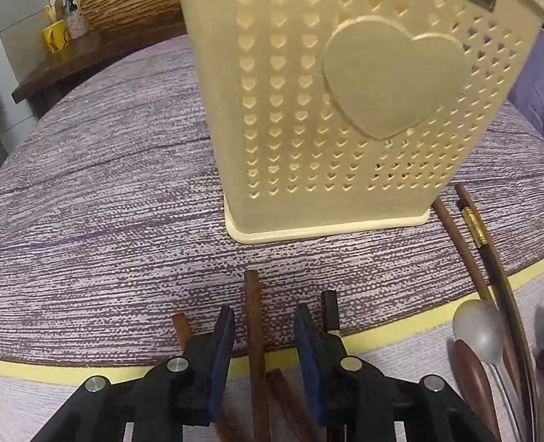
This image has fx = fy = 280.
Of the two, the point at <236, 416> and the point at <197, 189>, the one nearest the camera is the point at <236, 416>.
The 3D distance between the point at <197, 189> and the point at <380, 120> comes to 12.3 cm.
Measured from the camera, the point at <463, 259> sits behind the point at <50, 343> by 3.6 cm.
The nearer to the camera, of the point at <380, 120> and the point at <463, 298>, is the point at <380, 120>.
The estimated depth of the point at <251, 173> from the camera is 11.5 cm.
